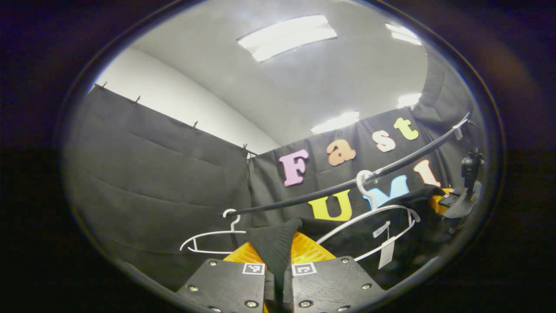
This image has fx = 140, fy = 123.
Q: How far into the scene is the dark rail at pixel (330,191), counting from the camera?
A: 29 centimeters
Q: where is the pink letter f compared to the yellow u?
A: the pink f is above and to the left of the yellow u.
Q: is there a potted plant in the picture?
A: no, there isn't
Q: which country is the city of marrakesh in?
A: marrakesh is in morocco.
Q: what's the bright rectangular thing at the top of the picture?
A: a ceiling light
